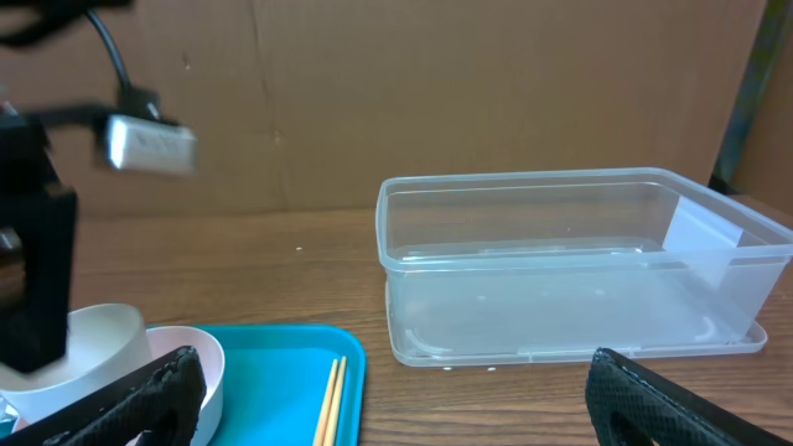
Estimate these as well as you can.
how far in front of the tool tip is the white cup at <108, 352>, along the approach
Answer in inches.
About 5 in

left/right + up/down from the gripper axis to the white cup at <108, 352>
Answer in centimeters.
17 cm to the left, 10 cm down

